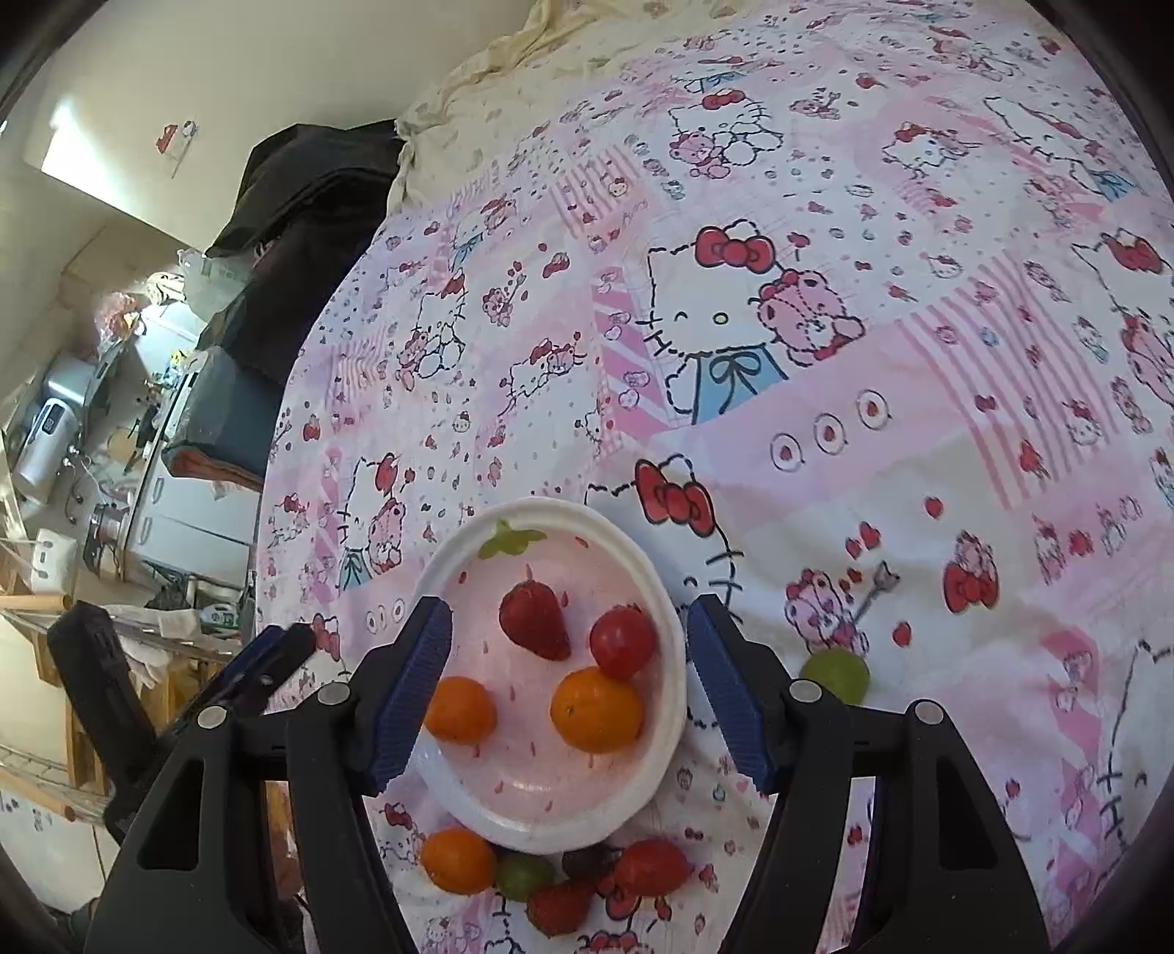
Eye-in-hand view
Seen by the camera, which item is not farther left, the green fruit at (837, 671) or the cherry tomato at (650, 869)?
the green fruit
If sunlight bounced off a mirror at the green fruit at (837, 671) and landed on the cherry tomato at (650, 869), which way in the frame would the reflected light travel, left or right?
left
